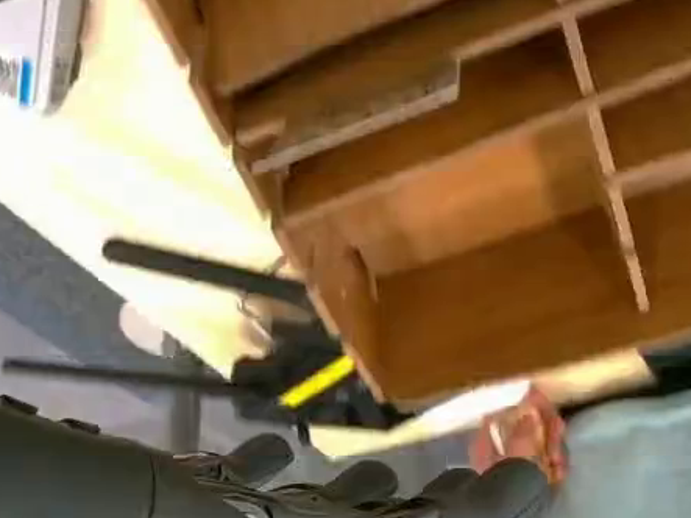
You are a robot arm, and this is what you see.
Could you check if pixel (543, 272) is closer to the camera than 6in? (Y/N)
N
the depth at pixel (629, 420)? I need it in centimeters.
50.4
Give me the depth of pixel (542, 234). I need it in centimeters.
27.8
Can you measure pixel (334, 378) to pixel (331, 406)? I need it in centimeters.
5.1
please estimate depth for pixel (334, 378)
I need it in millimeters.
394
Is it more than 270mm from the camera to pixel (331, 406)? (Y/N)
Y
